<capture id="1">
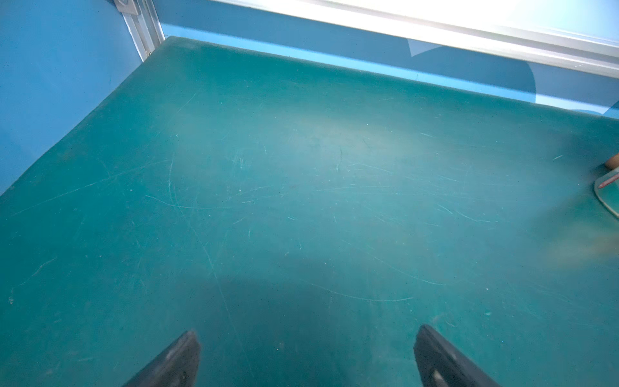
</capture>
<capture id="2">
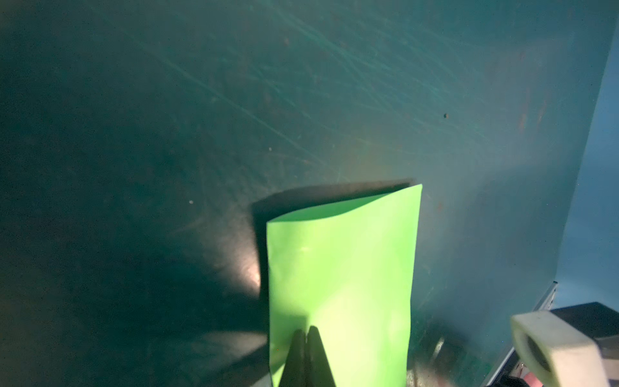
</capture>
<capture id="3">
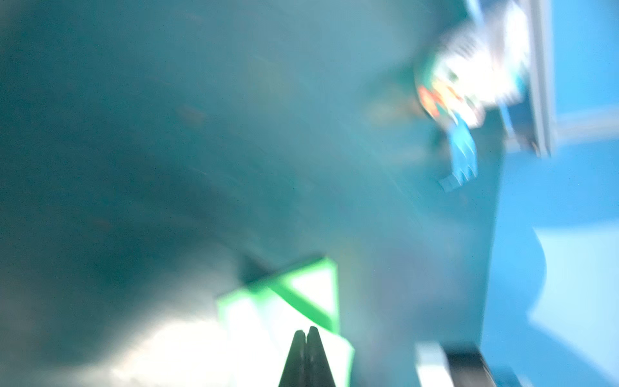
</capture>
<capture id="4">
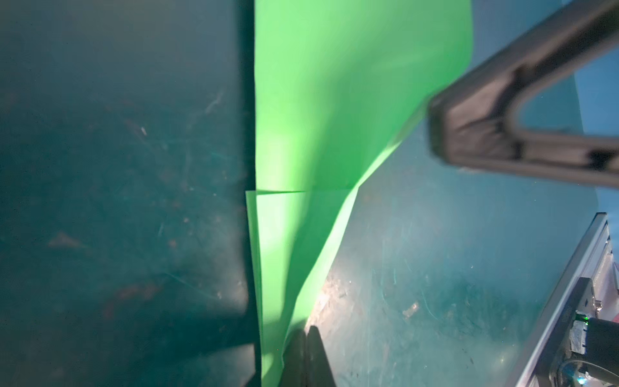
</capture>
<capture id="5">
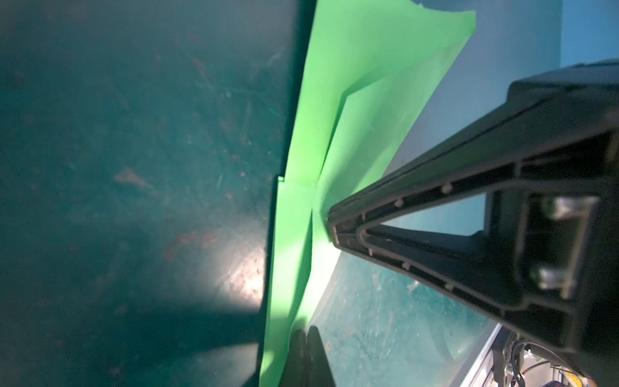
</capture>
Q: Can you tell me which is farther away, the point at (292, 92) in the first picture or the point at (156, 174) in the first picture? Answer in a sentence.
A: The point at (292, 92) in the first picture is further.
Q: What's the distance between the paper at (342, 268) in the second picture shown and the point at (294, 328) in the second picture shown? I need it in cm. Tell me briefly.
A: Around 3.0 cm, point to point.
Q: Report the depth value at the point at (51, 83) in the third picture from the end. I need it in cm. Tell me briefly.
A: Around 8.8 cm.
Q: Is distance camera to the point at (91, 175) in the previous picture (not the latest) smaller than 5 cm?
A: no
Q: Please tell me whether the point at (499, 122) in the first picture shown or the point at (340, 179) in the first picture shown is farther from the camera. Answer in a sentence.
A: I think the point at (499, 122) in the first picture shown.
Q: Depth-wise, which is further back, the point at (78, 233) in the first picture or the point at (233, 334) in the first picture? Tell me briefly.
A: Farther: the point at (78, 233) in the first picture
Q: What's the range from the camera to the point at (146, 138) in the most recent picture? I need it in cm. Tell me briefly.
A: 6.3 cm.
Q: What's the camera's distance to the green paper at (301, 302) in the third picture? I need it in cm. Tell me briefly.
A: Looks like 17.5 cm.
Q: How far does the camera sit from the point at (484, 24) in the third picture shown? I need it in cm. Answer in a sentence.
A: I'd estimate 21.4 cm.
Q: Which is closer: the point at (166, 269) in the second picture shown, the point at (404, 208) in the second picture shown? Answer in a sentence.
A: Pretty sure it's the point at (166, 269) in the second picture shown.
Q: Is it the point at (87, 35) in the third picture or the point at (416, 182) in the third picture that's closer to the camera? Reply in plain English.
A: The point at (87, 35) in the third picture, by the look of it.
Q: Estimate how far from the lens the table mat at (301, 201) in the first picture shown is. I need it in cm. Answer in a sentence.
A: The depth is 20.5 cm.
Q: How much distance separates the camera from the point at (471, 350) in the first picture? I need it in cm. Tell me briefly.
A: Somewhere near 15.2 cm.
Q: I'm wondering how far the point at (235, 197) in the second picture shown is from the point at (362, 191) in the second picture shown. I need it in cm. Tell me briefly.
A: Close to 5.8 cm.
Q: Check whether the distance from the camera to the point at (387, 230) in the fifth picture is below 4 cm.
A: no
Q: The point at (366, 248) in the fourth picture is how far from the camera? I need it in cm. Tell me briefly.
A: Maybe 11.9 cm.
